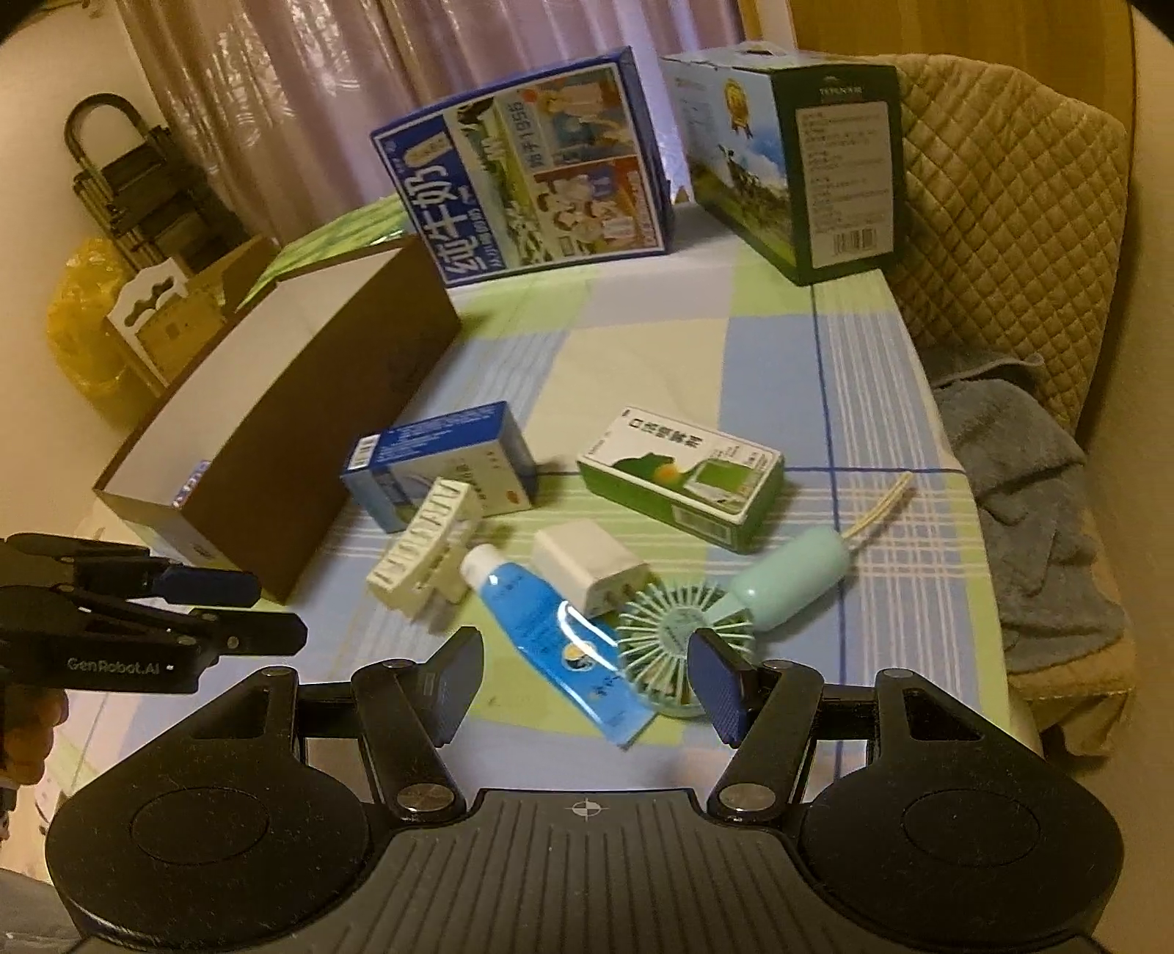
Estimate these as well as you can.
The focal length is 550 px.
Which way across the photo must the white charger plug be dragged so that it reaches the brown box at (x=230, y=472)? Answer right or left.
Left
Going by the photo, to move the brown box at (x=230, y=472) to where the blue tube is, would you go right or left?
Right
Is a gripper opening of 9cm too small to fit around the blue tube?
No
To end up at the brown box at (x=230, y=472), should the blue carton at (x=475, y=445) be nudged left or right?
Left
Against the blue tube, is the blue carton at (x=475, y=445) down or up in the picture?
Up
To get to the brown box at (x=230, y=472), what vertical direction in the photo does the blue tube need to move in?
Up
